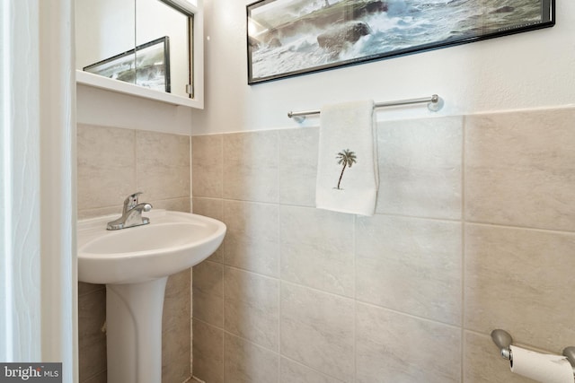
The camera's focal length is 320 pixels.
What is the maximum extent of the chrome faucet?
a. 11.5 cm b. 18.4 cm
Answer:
b
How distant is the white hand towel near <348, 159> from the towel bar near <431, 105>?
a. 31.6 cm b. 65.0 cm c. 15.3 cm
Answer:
a
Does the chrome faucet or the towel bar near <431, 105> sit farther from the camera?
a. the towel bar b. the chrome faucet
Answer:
b
